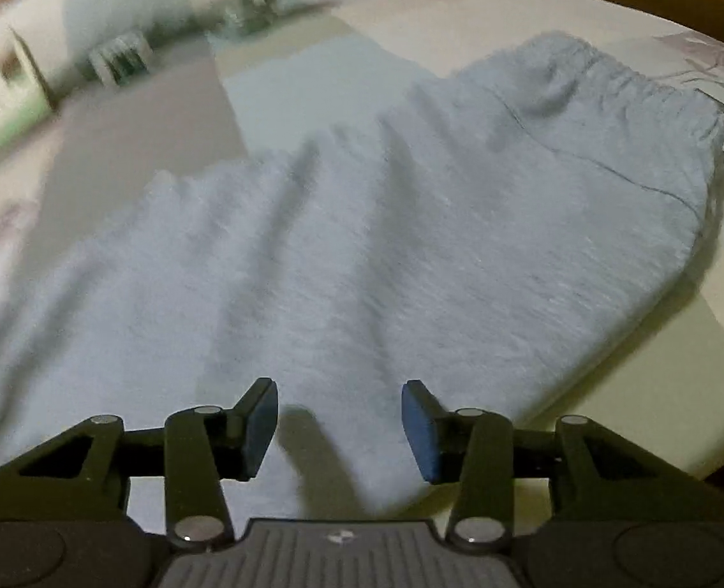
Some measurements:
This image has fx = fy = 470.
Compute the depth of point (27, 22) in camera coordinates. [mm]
621mm or so.
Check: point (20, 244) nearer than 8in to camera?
no
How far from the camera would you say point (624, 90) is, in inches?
Around 9.1in.
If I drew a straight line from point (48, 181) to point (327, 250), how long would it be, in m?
0.413m or so.
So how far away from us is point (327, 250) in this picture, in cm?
That's 23.5cm.
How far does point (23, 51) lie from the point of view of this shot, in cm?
About 61.1cm.
